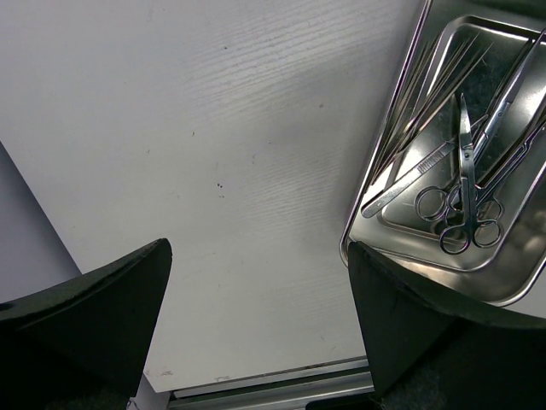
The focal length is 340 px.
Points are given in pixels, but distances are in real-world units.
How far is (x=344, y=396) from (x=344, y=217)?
233 mm

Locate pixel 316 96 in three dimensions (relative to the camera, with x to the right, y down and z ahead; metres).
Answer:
(0.037, -0.090, 0.269)

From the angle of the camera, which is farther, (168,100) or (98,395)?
(168,100)

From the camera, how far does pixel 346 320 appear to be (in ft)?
1.139

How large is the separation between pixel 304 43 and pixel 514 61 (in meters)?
0.157

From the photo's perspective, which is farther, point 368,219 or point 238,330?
point 238,330

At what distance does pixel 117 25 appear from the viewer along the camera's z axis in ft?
0.856

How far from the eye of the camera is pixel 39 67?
0.910 ft

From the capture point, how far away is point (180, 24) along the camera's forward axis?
0.258 meters

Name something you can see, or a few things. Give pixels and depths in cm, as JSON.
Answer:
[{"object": "steel tray", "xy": [503, 286], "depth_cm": 28.0}]

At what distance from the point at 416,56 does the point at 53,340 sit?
0.279 metres

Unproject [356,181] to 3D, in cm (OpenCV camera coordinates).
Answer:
(7.4, -2.4, 29.2)

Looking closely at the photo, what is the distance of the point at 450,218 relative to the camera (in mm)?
292

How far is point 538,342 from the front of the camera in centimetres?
4.4

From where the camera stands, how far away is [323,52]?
257mm

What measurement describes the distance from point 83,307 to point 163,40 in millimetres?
243

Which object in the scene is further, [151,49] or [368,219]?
[368,219]

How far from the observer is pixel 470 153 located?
10.72 inches
